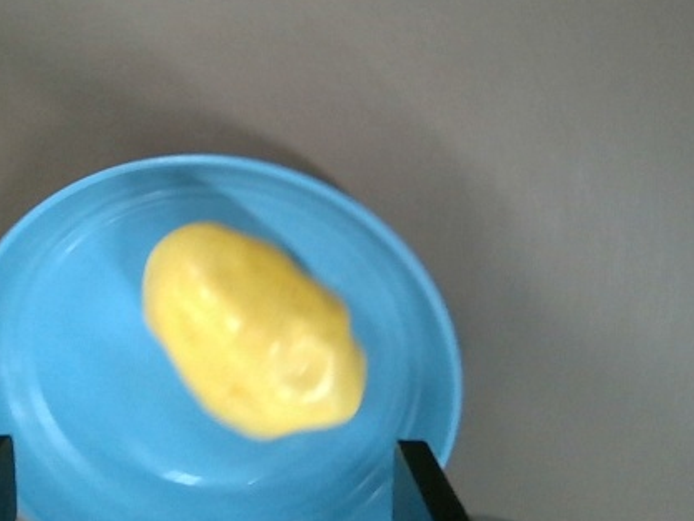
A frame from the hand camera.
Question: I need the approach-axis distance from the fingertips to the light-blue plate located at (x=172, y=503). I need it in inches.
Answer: about 4.4 in

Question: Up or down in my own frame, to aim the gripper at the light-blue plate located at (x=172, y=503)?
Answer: down

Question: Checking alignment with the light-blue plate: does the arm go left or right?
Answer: left

